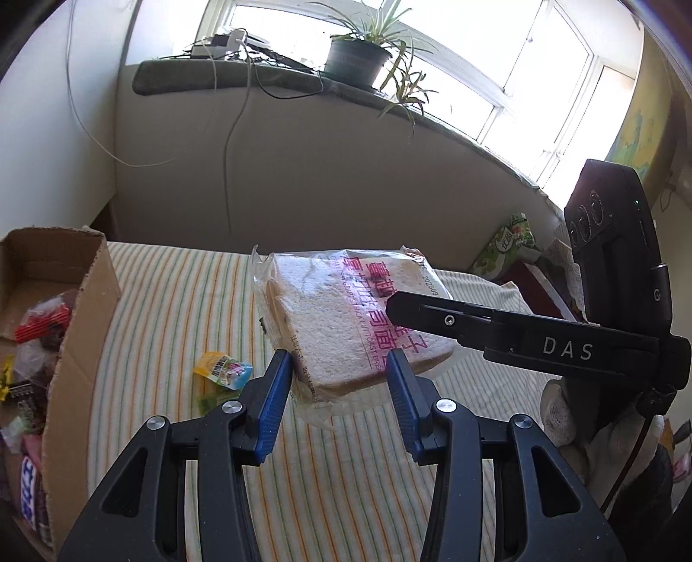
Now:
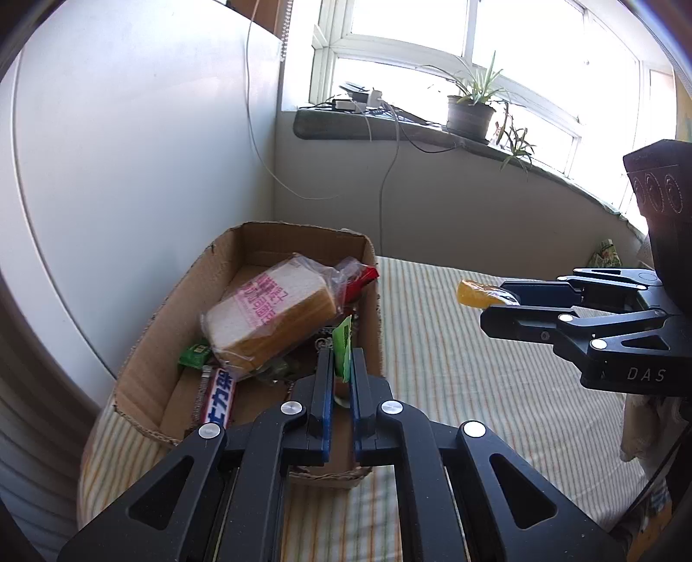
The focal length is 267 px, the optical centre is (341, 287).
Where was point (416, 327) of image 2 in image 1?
[167, 368]
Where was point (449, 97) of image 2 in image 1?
[332, 38]
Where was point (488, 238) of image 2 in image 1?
[363, 203]
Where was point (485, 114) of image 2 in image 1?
[373, 56]
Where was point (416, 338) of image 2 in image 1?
[163, 386]
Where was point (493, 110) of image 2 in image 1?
[386, 53]
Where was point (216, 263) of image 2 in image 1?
out of view
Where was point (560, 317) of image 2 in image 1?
moved
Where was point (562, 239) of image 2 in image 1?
[461, 208]
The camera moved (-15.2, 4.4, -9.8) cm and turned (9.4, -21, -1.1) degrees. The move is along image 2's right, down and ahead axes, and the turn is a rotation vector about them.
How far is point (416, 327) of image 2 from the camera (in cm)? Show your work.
Match in image 1: (167, 368)
Lens distortion: too large to triangulate
Depth by eye ≈ 28.8 cm
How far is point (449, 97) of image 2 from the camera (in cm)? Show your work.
Match in image 1: (332, 38)
Lens distortion: too large to triangulate
Depth by eye ≈ 55.9 cm
